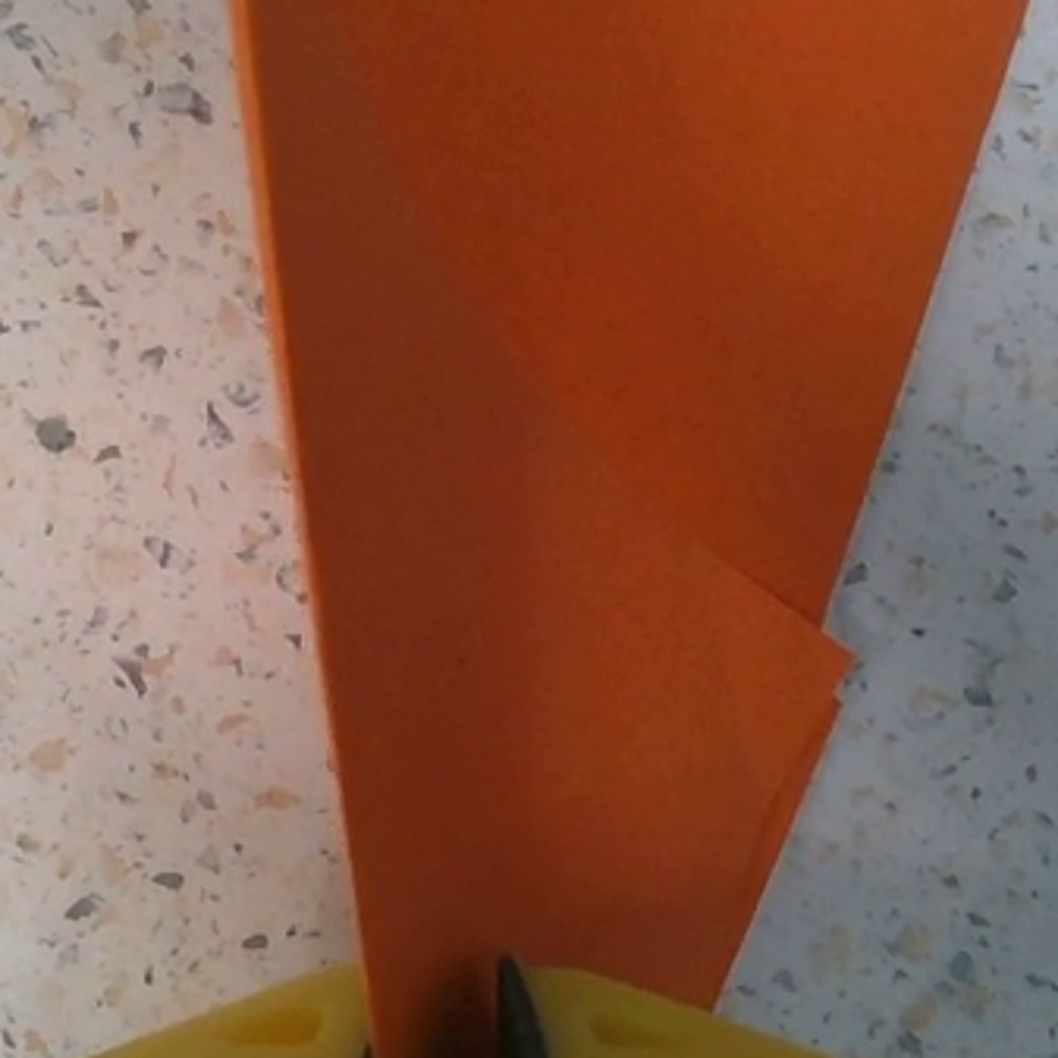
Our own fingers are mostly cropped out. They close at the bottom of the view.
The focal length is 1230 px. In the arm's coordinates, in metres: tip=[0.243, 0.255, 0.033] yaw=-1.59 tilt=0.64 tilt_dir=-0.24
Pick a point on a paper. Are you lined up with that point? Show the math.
Paper: pixel (635, 340)
Spot straight below the gripper: (453, 1028)
Gap right in the picture ≈ 0.024 m
Gap up in the picture ≈ 0.063 m
Picture right, in the arm's axes = (cos(yaw), sin(yaw)) = (cos(-1.59), sin(-1.59)) = (-0.019, -1.000)
Picture up, in the arm's axes = (-sin(yaw), cos(yaw)) = (1.000, -0.019)
Move = gap right × picture right + gap up × picture up = 0.024 × (-0.019, -1.000) + 0.063 × (1.000, -0.019) = (0.063, -0.025) m
Goal = tip + move = (0.243, 0.255) + (0.063, -0.025) = (0.306, 0.230) m
Distance to move = √(0.063² + (-0.025)²) = 0.068 m
Lined up (within 0.02 m)? 0.068 ≥ 0.02, so no
